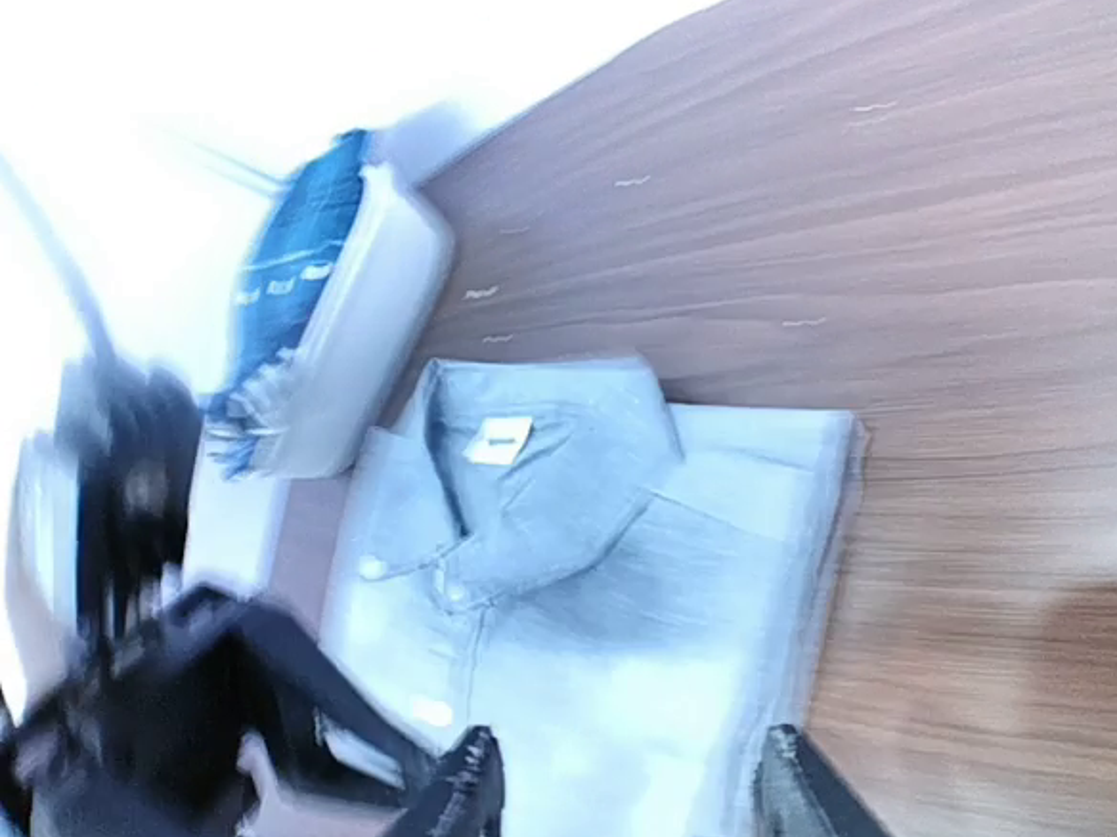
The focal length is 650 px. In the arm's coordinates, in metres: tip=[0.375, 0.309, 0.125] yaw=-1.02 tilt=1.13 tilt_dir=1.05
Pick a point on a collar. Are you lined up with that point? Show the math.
Collar: pixel (588, 486)
Spot straight below the gripper: (905, 729)
Gap right in the picture: about -0.105 m
Gap up in the picture: about 0.103 m
Picture right, in the arm's axes = (cos(yaw), sin(yaw)) = (cos(-1.02), sin(-1.02)) = (0.523, -0.852)
Picture up, in the arm's axes = (-sin(yaw), cos(yaw)) = (0.852, 0.523)
Move = gap right * picture right + gap up * picture up = -0.105 * (0.523, -0.852) + 0.103 * (0.852, 0.523) = (0.033, 0.143) m
Target = tip + move = (0.375, 0.309) + (0.033, 0.143) = (0.408, 0.452) m
Distance to move = sqrt(0.033^2 + 0.143^2) = 0.147 m
Lined up (within 0.02 m)? 0.147 >= 0.02, so no
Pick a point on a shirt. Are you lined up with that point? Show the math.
Shirt: pixel (580, 570)
Spot straight below the gripper: (905, 729)
Gap right in the picture: about -0.118 m
Gap up in the picture: about 0.073 m
Picture right, in the arm's axes = (cos(yaw), sin(yaw)) = (cos(-1.02), sin(-1.02)) = (0.523, -0.852)
Picture up, in the arm's axes = (-sin(yaw), cos(yaw)) = (0.852, 0.523)
Move = gap right * picture right + gap up * picture up = -0.118 * (0.523, -0.852) + 0.073 * (0.852, 0.523) = (0.000, 0.139) m
Target = tip + move = (0.375, 0.309) + (0.000, 0.139) = (0.375, 0.448) m
Distance to move = sqrt(0.000^2 + 0.139^2) = 0.139 m
Lined up (within 0.02 m)? 0.139 >= 0.02, so no
